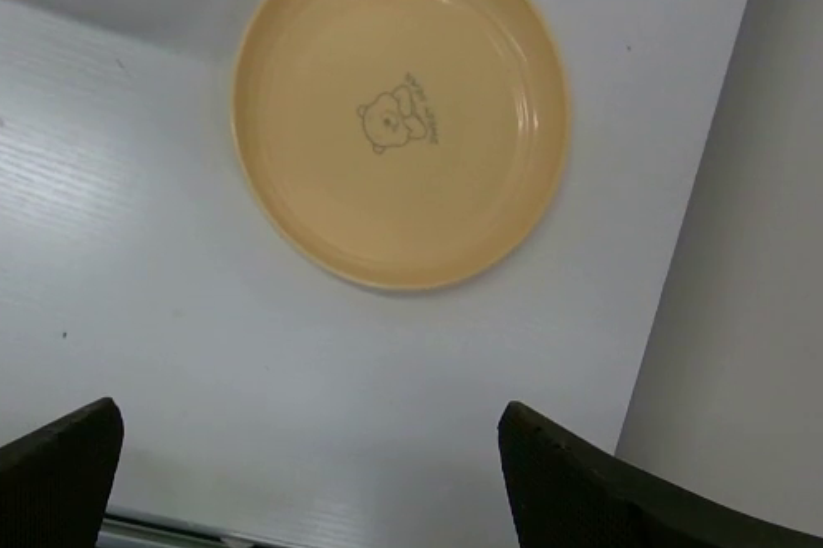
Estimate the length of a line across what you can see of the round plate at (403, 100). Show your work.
True size ~ 19.9 cm
Opposite edges: (234, 112), (568, 112)
Size in pixels = 568 - 234 = 334 px
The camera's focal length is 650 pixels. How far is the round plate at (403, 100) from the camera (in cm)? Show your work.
Depth = focal length * true size / size in pixels = 650 * 19.9 / 334 = 38.7 cm
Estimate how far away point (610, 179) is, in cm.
41.5
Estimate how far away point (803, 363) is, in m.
0.359
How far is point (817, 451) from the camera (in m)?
0.338
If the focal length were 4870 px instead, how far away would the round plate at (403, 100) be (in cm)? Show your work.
Depth = focal length * true size / size in pixels = 4870 * 19.9 / 334 = 290.2 cm
